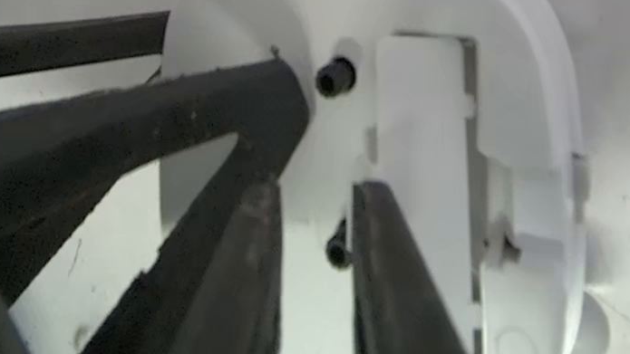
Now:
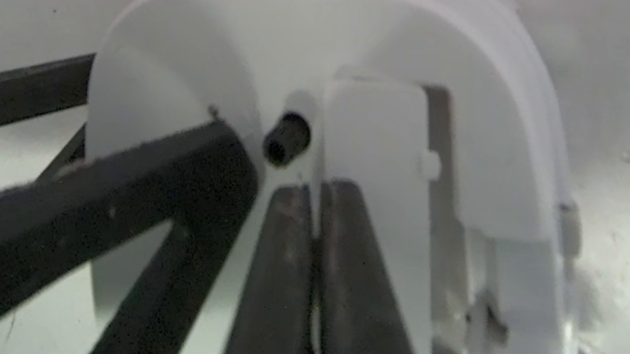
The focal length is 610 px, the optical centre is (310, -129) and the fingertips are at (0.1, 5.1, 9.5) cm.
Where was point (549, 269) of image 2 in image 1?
[560, 208]
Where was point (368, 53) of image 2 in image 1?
[408, 8]
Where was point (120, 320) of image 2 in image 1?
[192, 212]
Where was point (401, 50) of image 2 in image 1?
[436, 5]
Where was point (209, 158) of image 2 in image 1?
[272, 84]
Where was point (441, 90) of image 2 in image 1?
[471, 41]
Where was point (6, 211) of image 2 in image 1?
[113, 103]
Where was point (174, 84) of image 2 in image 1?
[239, 31]
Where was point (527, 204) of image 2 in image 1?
[540, 138]
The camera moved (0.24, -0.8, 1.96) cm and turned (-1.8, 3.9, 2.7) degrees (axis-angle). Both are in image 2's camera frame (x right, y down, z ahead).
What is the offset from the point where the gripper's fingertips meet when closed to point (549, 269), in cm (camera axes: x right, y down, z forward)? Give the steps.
Match in image 1: (560, 208)
Lens distortion: small
With the camera's turn undone = (560, 208) rotated by (1.8, -3.9, -2.7) degrees = (524, 165)
Shift in y = 165 - 269 = -104 px
Pixels from centre = 165 - (-129) = 294 px
Depth = (focal length * move down - pixels from centre * move ahead) / shift = (610 * (-0.8) - 294 * 1.96) / (-104) = (-488 - 576.24) / (-104) = -1064.24 / (-104) = 10.2 cm
Right of the camera ≈ 4.0 cm
Down from the camera ≈ 6.2 cm
Offset = (right, down, depth) - fingertips = (4.0, 6.2, 10.2) - (0.1, 5.1, 9.5) = (3.9, 1.1, 0.7) cm
Would closing now pinch that exact spot? maybe
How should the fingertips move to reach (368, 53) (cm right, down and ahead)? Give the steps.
Match in image 1: (408, 8)
Lens distortion: small
With the camera's turn undone = (408, 8) rotated by (1.8, -3.9, -2.7) degrees = (371, -17)
Shift in y = -17 - 53 = -70 px
Pixels from centre = -17 - (-129) = 112 px
Depth = (focal length * move down - pixels from centre * move ahead) / shift = (610 * (-0.8) - 112 * 1.96) / (-70) = (-488 - 219.52) / (-70) = -707.52 / (-70) = 10.1 cm
Right of the camera ≈ 1.0 cm
Down from the camera ≈ 2.8 cm
Offset = (right, down, depth) - fingertips = (1.0, 2.8, 10.1) - (0.1, 5.1, 9.5) = (0.9, -2.3, 0.6) cm
Would closing now pinch that exact spot? no
